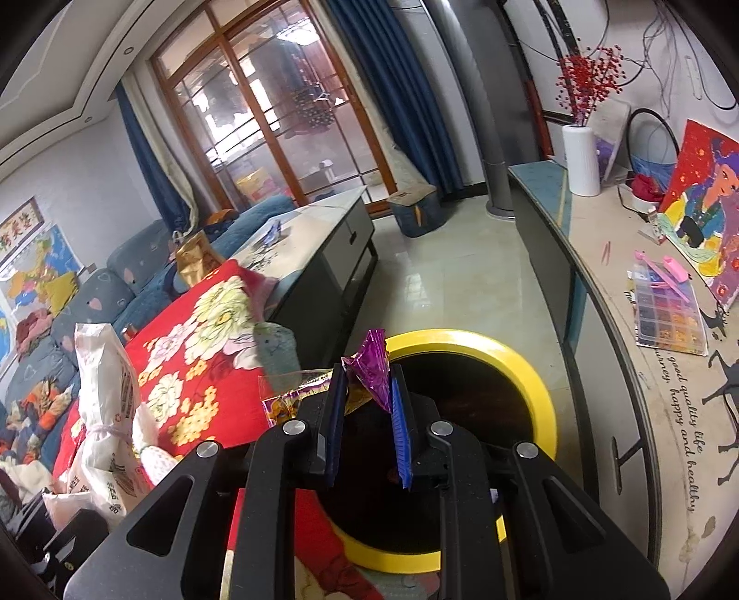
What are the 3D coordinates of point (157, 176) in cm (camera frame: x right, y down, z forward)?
(-199.3, -120.9, 193.8)

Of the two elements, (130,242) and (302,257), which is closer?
(302,257)

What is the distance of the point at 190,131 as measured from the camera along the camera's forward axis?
6.568 feet

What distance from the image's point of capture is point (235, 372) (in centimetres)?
31.5

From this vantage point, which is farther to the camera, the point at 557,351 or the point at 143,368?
the point at 557,351

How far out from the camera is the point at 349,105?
5.837ft

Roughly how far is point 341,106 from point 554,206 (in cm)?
188.7

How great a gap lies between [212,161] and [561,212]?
9.321 ft

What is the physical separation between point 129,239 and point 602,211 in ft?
11.565

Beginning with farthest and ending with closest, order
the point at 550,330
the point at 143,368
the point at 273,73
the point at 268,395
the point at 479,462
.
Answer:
the point at 273,73
the point at 550,330
the point at 143,368
the point at 268,395
the point at 479,462

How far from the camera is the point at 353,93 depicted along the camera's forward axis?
1.645m

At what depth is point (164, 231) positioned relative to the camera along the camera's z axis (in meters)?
2.426

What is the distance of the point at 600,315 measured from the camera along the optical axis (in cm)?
36.3

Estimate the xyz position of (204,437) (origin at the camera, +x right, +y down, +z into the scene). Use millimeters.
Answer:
(-177, 146, 246)

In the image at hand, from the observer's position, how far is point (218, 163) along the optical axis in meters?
2.231

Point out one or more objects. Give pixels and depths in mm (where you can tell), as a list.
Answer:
- purple foil wrapper (372,369): 110 mm
- grey coffee table (324,231): 1094 mm
- bin (528,372): 241 mm
- long counter (614,351)

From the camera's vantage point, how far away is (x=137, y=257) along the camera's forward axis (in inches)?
84.07

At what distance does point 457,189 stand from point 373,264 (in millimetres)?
851
